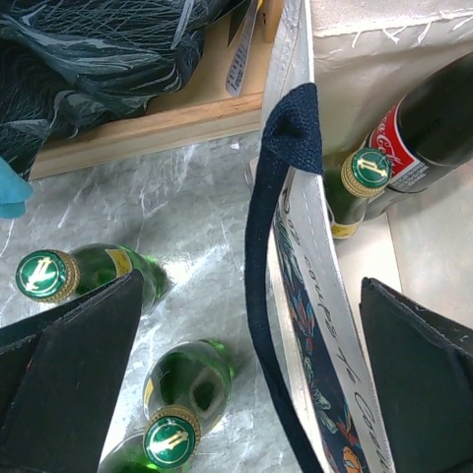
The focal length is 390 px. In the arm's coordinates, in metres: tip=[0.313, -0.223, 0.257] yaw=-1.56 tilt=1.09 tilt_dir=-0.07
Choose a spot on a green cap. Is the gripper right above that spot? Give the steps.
Green cap: pixel (173, 433)
Spot straight below the gripper: (225, 305)
Error right in the image: about -0.031 m
Error up in the image: about -0.069 m
Image right, in the arm's axes = (cos(yaw), sin(yaw)) = (cos(-1.56), sin(-1.56)) = (0.011, -1.000)
Image up, in the arm's axes = (-sin(yaw), cos(yaw)) = (1.000, 0.011)
Move = error right * image right + error up * image up = -0.031 * (0.011, -1.000) + (-0.069) * (1.000, 0.011) = (-0.069, 0.030) m
Target = tip + move = (0.313, -0.223) + (-0.069, 0.030) = (0.244, -0.193) m
Length of the move = sqrt((-0.069)^2 + 0.030^2) = 0.075 m
Lined up (within 0.02 m)? 0.075 >= 0.02, so no
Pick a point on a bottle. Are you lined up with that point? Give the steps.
Bottle: pixel (437, 128)
Spot straight below the gripper: (225, 305)
Error right in the image: about 0.113 m
Error up in the image: about 0.098 m
Image right, in the arm's axes = (cos(yaw), sin(yaw)) = (cos(-1.56), sin(-1.56)) = (0.011, -1.000)
Image up, in the arm's axes = (-sin(yaw), cos(yaw)) = (1.000, 0.011)
Move = error right * image right + error up * image up = 0.113 * (0.011, -1.000) + 0.098 * (1.000, 0.011) = (0.099, -0.112) m
Target = tip + move = (0.313, -0.223) + (0.099, -0.112) = (0.412, -0.335) m
Length of the move = sqrt(0.099^2 + (-0.112)^2) = 0.149 m
Lined up (within 0.02 m)? 0.149 >= 0.02, so no
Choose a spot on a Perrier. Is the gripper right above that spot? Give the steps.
Perrier: pixel (48, 275)
Spot straight below the gripper: (225, 305)
Error right in the image: about -0.098 m
Error up in the image: about 0.008 m
Image right, in the arm's axes = (cos(yaw), sin(yaw)) = (cos(-1.56), sin(-1.56)) = (0.011, -1.000)
Image up, in the arm's axes = (-sin(yaw), cos(yaw)) = (1.000, 0.011)
Move = error right * image right + error up * image up = -0.098 * (0.011, -1.000) + 0.008 * (1.000, 0.011) = (0.007, 0.098) m
Target = tip + move = (0.313, -0.223) + (0.007, 0.098) = (0.320, -0.125) m
Length of the move = sqrt(0.007^2 + 0.098^2) = 0.098 m
Lined up (within 0.02 m)? 0.098 >= 0.02, so no
